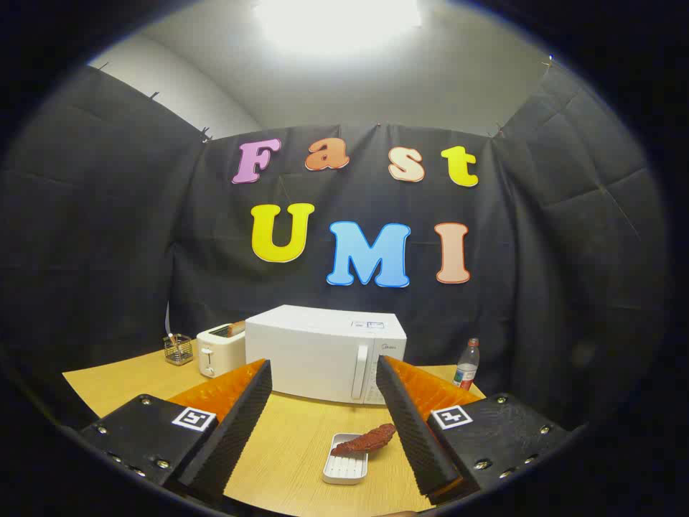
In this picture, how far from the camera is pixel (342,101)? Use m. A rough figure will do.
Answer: 1.95 metres
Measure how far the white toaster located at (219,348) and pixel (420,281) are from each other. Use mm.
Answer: 804 millimetres
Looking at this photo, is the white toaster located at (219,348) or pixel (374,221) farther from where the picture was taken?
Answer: Pixel (374,221)
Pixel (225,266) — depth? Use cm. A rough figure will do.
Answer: 102 centimetres
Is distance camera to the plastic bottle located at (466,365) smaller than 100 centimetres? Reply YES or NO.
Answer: YES
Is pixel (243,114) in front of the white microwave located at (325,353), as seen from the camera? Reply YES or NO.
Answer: NO
